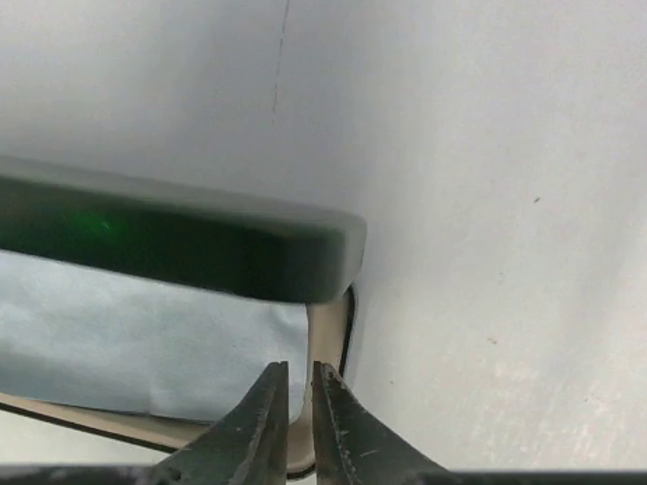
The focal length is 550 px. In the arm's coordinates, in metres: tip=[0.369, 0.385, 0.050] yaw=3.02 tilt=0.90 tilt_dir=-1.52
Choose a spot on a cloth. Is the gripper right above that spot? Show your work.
Cloth: pixel (84, 337)
Where the gripper would land: (316, 367)
Error right in the picture: about -0.082 m
Error up in the picture: about 0.009 m
Picture right, in the arm's axes = (cos(yaw), sin(yaw)) = (cos(3.02), sin(3.02)) = (-0.993, 0.121)
Picture up, in the arm's axes = (-sin(yaw), cos(yaw)) = (-0.121, -0.993)
Move = error right * picture right + error up * picture up = -0.082 * (-0.993, 0.121) + 0.009 * (-0.121, -0.993) = (0.080, -0.019) m
Goal = tip + move = (0.369, 0.385) + (0.080, -0.019) = (0.449, 0.366) m
Length of the move = sqrt(0.080^2 + (-0.019)^2) = 0.082 m
Lined up (within 0.02 m)? 0.082 >= 0.02, so no
